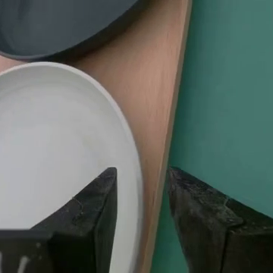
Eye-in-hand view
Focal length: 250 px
To be in line with the white plate @ (14, 152), the fingertips should slide 10 cm left.
Moving straight along its axis, the tool tip reaches the level of the white plate @ (14, 152) after 8 cm.
